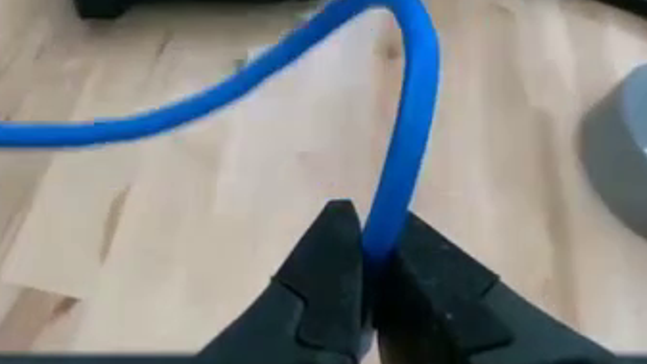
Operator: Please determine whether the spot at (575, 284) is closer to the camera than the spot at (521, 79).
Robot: yes
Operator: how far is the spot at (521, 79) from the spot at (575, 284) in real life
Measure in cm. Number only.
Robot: 16.7
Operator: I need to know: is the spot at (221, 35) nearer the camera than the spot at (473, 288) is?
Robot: no
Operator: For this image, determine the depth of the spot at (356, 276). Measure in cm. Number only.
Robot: 7.7
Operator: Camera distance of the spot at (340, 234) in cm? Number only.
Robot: 8.8
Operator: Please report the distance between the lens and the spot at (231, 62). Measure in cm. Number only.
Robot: 40.3
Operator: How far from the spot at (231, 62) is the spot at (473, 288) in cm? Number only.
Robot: 35.1
